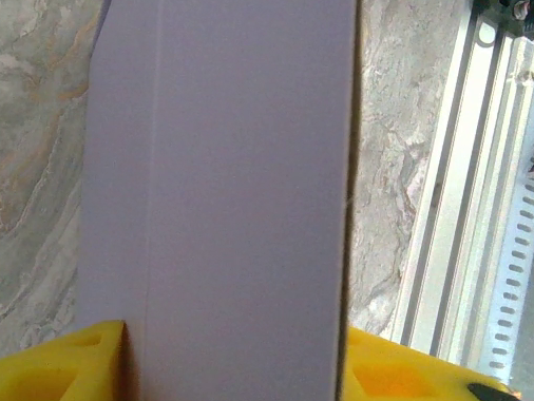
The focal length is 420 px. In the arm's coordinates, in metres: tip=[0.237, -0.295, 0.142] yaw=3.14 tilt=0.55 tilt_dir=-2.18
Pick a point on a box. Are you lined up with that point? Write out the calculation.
Box: pixel (228, 147)
Spot straight below the gripper: (130, 257)
Gap right in the picture ≈ -0.008 m (measured in the arm's xy plane; from this camera angle, the point appears right of the landing spot)
Gap up in the picture ≈ 0.041 m
Picture right, in the arm's axes = (cos(yaw), sin(yaw)) = (cos(3.14), sin(3.14)) = (-1.000, 0.002)
Picture up, in the arm's axes = (-sin(yaw), cos(yaw)) = (-0.002, -1.000)
Move = gap right · picture right + gap up · picture up = -0.008 · (-1.000, 0.002) + 0.041 · (-0.002, -1.000) = (0.008, -0.041) m
Goal = tip + move = (0.237, -0.295) + (0.008, -0.041) = (0.245, -0.336) m
Distance to move = √(0.008² + (-0.041)²) = 0.042 m
Lined up (within 0.02 m)? 0.042 ≥ 0.02, so no
